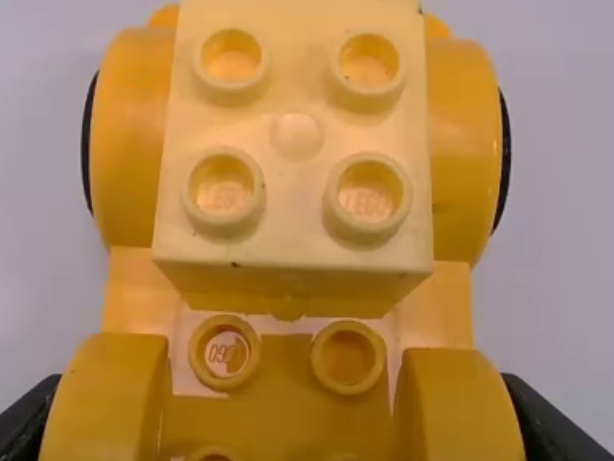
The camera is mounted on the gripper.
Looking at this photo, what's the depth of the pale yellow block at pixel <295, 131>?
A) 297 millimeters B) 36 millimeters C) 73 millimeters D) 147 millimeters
C) 73 millimeters
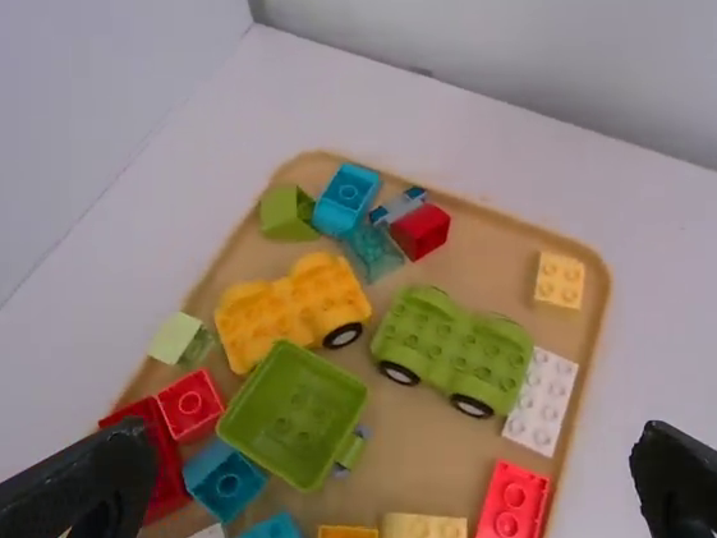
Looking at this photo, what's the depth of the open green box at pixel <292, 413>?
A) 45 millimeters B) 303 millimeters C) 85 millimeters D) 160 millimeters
B) 303 millimeters
